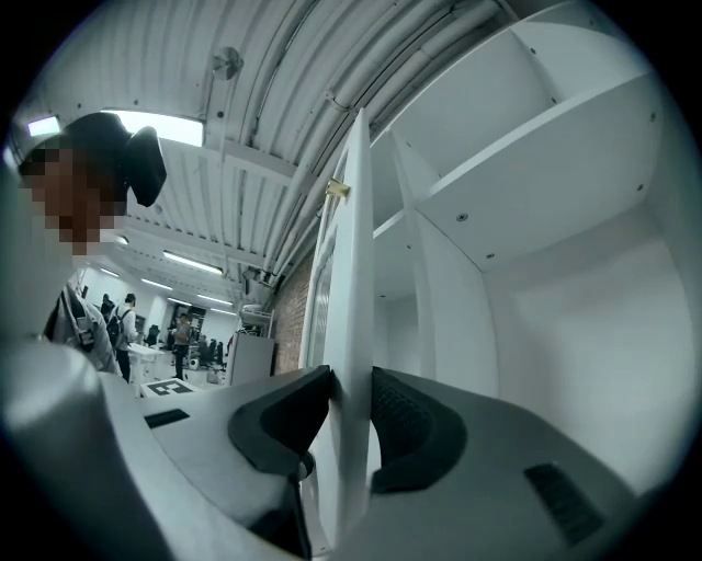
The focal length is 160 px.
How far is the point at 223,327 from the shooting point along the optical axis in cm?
422.9

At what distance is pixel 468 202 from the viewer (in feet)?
0.51

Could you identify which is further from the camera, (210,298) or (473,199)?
(210,298)

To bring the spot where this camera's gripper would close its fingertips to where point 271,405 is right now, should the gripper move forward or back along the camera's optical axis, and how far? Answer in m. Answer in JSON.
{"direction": "back", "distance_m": 0.055}

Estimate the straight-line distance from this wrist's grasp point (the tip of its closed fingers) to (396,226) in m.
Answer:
0.18

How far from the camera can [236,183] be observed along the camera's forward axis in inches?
55.76

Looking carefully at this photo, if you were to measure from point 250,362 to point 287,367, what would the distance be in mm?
733

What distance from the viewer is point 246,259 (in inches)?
103.64

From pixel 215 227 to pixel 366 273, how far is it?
295.7 cm

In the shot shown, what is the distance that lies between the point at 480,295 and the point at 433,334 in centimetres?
19.5

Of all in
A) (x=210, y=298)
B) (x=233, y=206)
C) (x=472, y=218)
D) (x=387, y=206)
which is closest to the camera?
(x=472, y=218)

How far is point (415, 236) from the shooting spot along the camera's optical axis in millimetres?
167

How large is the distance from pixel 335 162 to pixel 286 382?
119.7 cm

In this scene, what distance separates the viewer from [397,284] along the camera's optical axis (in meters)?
0.38

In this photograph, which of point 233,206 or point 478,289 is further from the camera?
point 233,206

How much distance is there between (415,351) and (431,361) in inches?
11.35

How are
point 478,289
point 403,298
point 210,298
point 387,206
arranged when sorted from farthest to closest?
point 210,298, point 387,206, point 403,298, point 478,289

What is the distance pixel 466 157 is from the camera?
32.9 cm

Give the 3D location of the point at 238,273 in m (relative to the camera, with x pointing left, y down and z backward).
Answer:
(2.608, -0.233, -3.371)

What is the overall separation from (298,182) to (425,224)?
3.955 feet

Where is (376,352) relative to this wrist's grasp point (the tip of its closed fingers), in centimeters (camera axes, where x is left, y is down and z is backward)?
(-7.5, 13.7, -33.0)

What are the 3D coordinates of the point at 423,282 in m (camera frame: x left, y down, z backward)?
(-0.067, -0.001, -0.147)

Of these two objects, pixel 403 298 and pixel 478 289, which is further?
pixel 403 298

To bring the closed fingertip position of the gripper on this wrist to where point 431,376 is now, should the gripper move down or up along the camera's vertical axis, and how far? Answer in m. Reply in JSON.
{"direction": "down", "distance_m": 0.030}

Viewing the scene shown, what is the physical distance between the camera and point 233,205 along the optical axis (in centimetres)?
168.8

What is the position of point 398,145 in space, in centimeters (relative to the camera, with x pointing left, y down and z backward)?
(-9.0, -26.7, -25.9)

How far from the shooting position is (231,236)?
224.4cm
